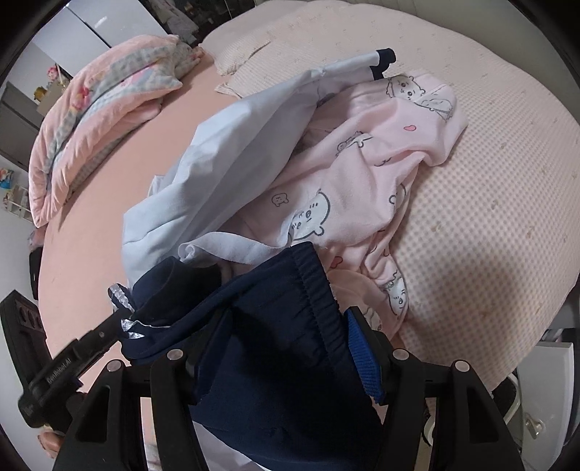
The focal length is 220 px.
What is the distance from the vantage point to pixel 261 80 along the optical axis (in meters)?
0.302

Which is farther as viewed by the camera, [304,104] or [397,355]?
[304,104]

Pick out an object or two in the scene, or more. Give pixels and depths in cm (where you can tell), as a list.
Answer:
- white shirt (232, 152): 11.1 cm
- folded pink quilt (98, 109)

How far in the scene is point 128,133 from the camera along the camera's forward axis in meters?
0.540

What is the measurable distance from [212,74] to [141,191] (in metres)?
0.399

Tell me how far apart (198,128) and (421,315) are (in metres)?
0.209

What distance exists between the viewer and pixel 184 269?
0.405ft

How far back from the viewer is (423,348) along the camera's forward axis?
14.2 centimetres

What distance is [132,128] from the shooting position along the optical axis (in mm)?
513

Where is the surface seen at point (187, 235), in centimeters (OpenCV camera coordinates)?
(-6.1, -0.9, 12.2)

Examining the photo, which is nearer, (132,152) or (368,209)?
(368,209)

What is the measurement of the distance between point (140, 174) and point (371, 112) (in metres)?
0.485

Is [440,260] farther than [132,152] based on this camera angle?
No

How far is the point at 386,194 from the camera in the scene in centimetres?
12.7

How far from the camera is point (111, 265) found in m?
0.351

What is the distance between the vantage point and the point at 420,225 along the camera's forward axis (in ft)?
0.456

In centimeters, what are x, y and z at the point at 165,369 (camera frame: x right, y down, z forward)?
(-4.4, 4.2, 6.1)

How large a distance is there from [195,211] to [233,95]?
0.403 m
